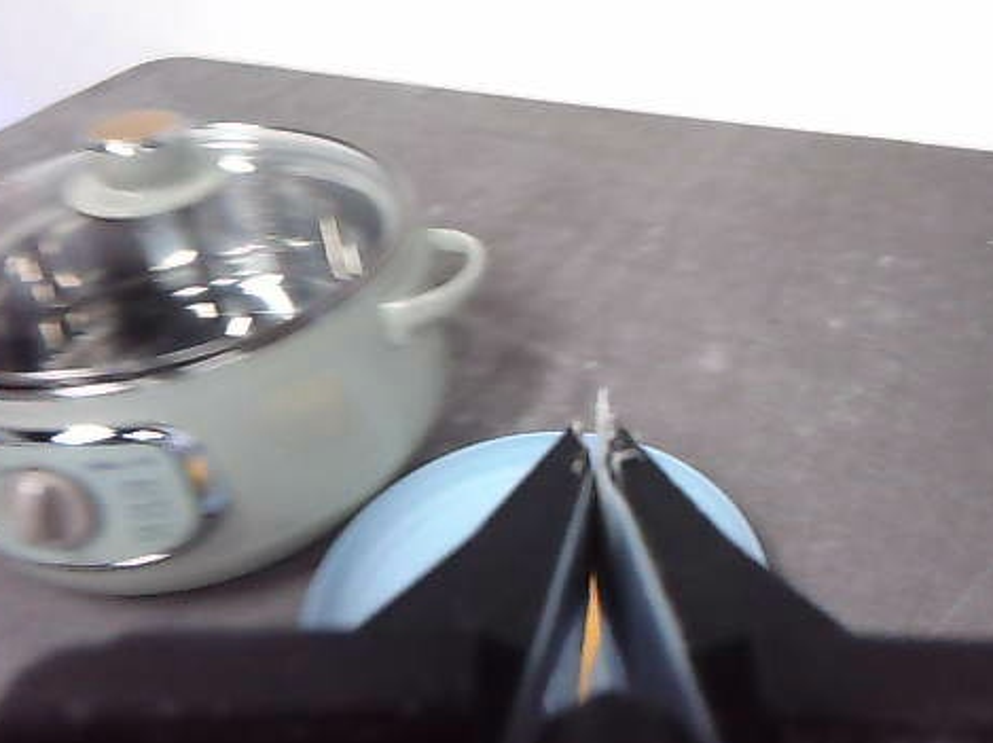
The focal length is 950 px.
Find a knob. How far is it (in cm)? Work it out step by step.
Position in the image: (45, 504)
Endpoints: (1, 508), (94, 508)
Size in the image = 94 − 1 = 93 px
Actual size ≈ 3.7 cm
Depth = focal length × actual size ÷ size in the image = 950 × 3.7 ÷ 93 = 37.8 cm
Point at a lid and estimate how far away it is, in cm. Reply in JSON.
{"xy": [164, 246], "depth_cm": 52.5}
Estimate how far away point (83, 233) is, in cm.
50.7
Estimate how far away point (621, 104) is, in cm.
88.9
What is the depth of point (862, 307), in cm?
60.6
